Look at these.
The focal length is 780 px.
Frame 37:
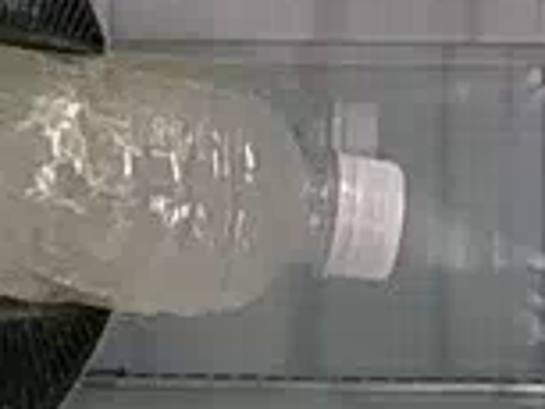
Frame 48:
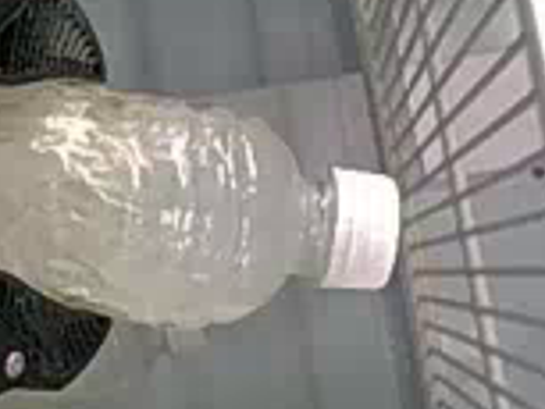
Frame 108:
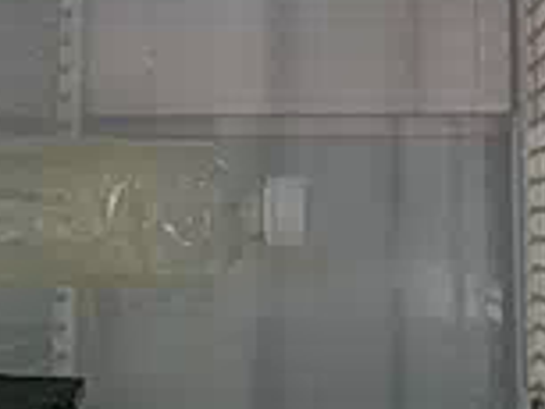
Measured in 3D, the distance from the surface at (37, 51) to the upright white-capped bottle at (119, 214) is 205 mm.
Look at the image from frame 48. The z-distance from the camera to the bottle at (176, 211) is 160 mm.
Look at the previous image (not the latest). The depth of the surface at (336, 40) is 554 mm.
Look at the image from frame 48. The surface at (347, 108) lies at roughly 529 mm from the camera.
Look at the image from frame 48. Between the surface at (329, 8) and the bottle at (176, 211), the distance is 426 mm.
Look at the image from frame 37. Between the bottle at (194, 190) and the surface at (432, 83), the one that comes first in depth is the bottle at (194, 190).
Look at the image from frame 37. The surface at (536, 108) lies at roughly 442 mm from the camera.
